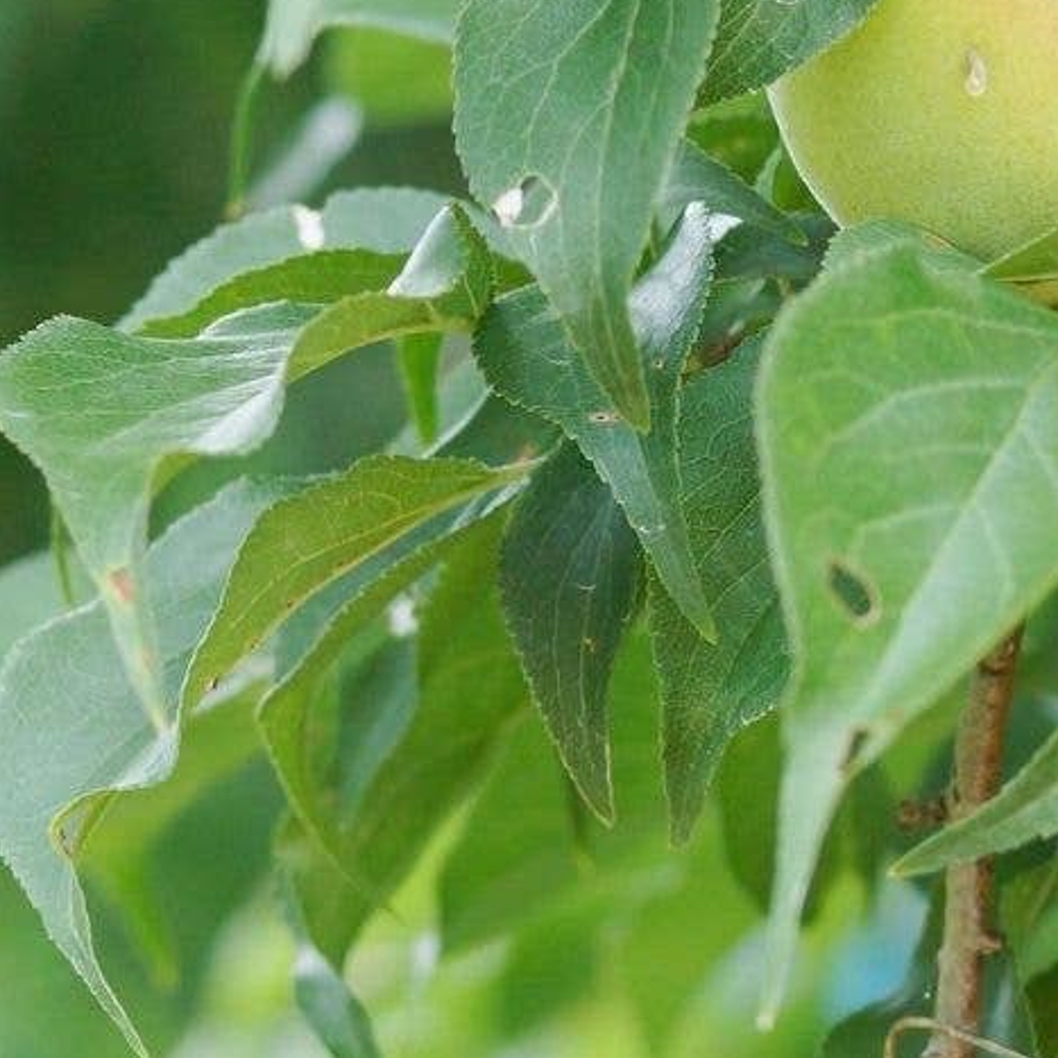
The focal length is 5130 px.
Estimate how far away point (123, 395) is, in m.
0.42
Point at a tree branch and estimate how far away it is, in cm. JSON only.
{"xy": [991, 696], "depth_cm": 45.4}
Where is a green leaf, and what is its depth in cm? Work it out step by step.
Location: (923, 497)
Endpoints: (775, 986), (997, 286)
Apparent size = sqrt((997 - 775)**2 + (986 - 286)**2) = 734 px
Physical size ~ 5.5 cm
Depth = focal length * physical size / apparent size = 5130 * 5.5 / 734 = 38.4 cm
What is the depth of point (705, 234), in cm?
44.3
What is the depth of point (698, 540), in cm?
43.8
